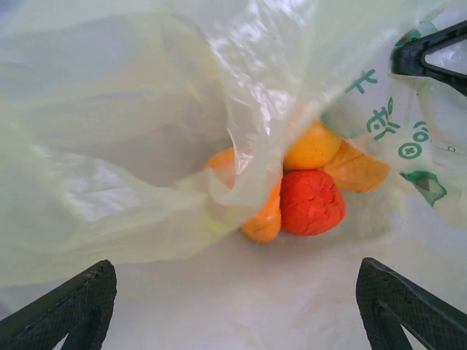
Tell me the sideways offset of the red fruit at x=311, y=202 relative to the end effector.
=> I'd say 64 millimetres to the right.
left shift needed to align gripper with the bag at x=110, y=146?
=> yep
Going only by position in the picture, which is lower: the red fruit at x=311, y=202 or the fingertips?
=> The fingertips are lower in the picture.
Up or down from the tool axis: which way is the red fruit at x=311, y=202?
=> Move the gripper down.
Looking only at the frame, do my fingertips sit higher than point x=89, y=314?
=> Yep.
